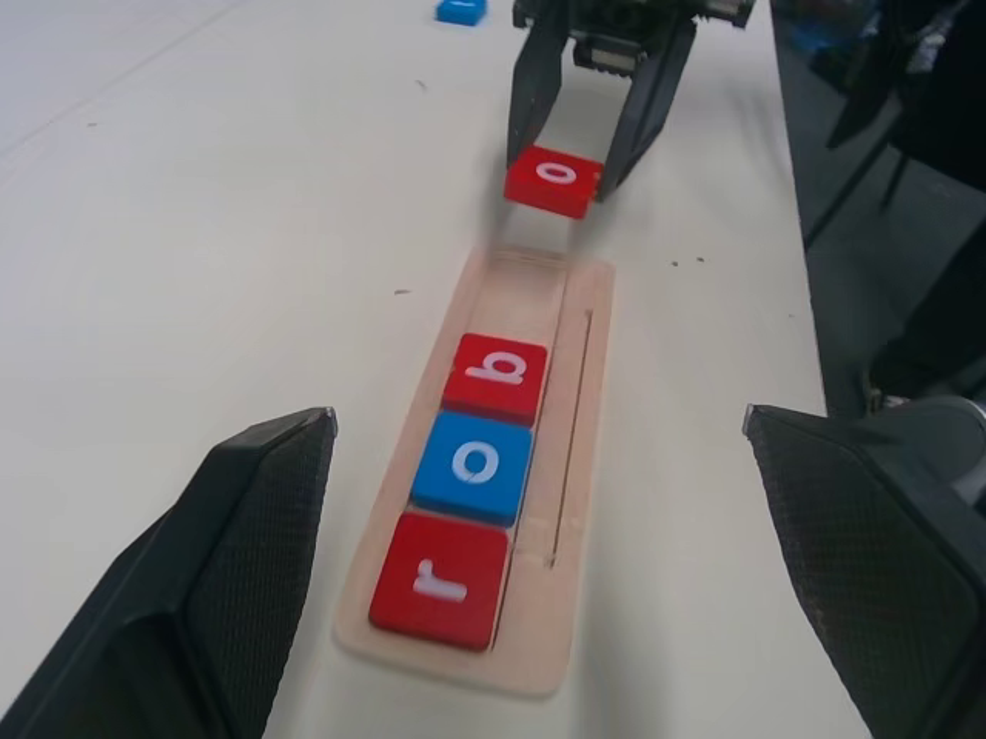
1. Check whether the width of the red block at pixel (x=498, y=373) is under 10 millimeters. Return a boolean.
false
